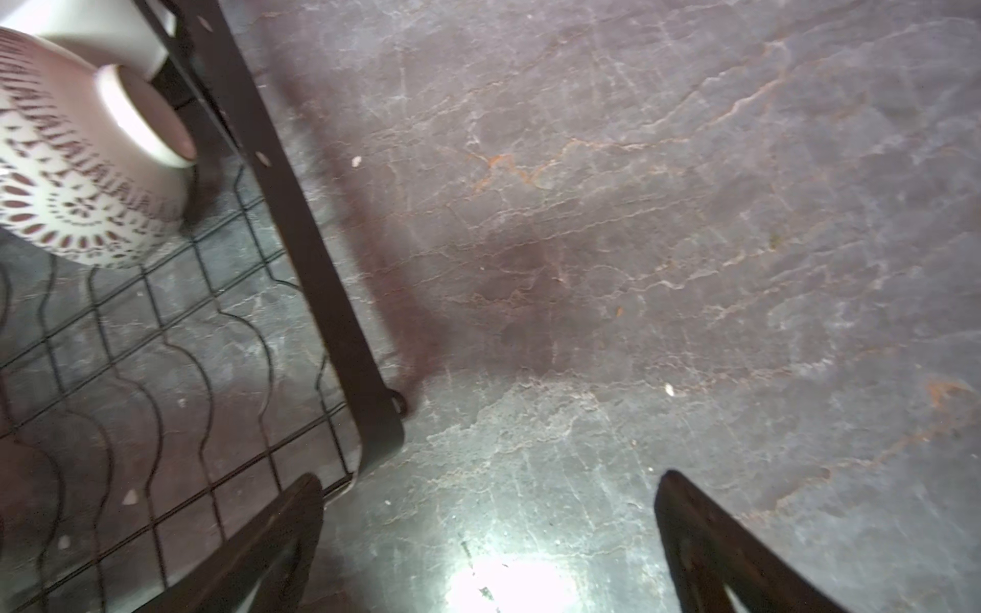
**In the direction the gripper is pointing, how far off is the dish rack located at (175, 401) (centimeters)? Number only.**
10.7

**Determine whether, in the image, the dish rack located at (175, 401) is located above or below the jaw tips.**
above

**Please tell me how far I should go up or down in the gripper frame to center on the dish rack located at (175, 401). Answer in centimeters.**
down by 6.5

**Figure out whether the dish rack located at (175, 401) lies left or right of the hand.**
left

